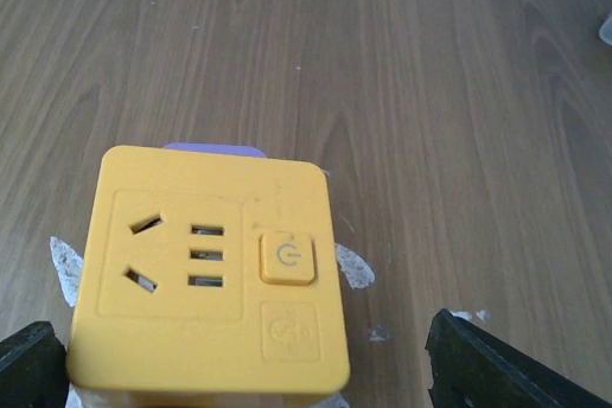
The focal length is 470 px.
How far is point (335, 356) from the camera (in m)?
0.099
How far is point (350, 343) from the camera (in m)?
0.191
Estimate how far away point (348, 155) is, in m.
0.241
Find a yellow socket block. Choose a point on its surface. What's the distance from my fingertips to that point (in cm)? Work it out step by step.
Where the fingertips would meet: at (248, 346), depth ≈ 9.6 cm
Yellow socket block: at (209, 318), depth ≈ 9.9 cm
Ahead = object depth − fingertip depth = 9.9 − 9.6 = 0.3 cm
Right of the fingertips ≈ -0.8 cm
Down from the fingertips ≈ -0.5 cm
Straight-line distance = √(ahead² + right² + down²) = √(0.3² + (-0.8)² + (-0.5)²) = 1.0 cm
